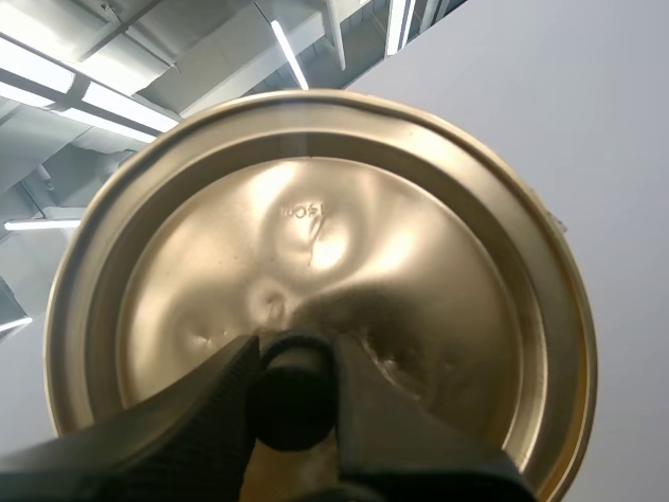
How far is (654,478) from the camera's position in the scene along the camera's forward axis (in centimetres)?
37.4

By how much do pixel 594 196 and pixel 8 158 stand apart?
2920mm

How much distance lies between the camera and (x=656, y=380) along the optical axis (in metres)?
0.398

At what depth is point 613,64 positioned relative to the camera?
1.564 ft

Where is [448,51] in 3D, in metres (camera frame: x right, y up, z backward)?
(0.149, 0.262, -0.532)

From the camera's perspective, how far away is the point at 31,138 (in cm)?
233.0

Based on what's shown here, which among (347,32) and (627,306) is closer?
(627,306)

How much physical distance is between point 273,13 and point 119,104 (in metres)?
1.758

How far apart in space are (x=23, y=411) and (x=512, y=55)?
0.755 m

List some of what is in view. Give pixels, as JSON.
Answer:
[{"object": "lid", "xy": [345, 239]}]

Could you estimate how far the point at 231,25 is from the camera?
2649mm

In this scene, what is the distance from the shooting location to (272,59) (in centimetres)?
319.1

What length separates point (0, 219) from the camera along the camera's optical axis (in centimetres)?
266.1

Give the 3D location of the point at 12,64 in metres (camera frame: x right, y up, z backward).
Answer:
(-0.815, 0.473, -1.038)

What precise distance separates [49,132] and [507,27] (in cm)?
266.8

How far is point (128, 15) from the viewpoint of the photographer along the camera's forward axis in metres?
2.198

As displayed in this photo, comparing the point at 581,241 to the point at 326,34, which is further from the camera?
the point at 326,34

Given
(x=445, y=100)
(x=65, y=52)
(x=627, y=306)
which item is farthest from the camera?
(x=65, y=52)
